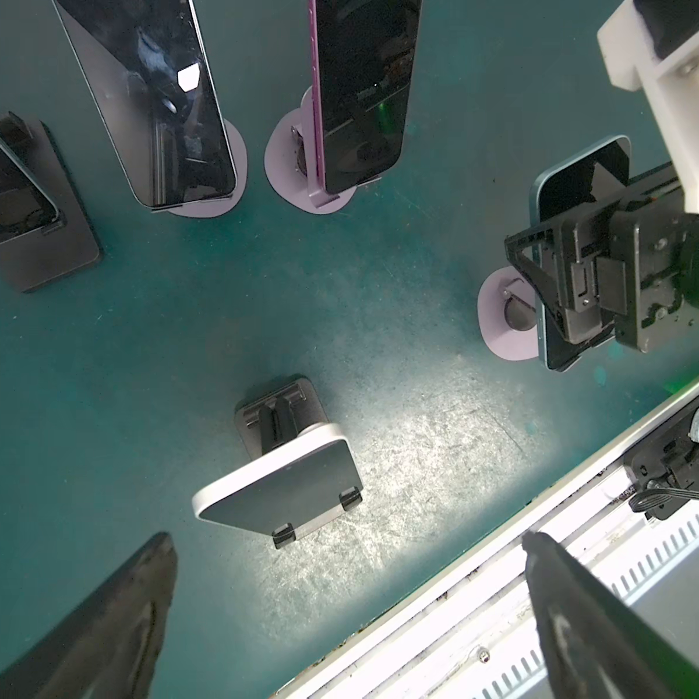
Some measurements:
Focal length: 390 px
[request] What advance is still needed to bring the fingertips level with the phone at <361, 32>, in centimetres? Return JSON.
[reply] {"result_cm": 20.1}
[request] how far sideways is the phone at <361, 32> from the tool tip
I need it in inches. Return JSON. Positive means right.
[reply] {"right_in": 0.4}
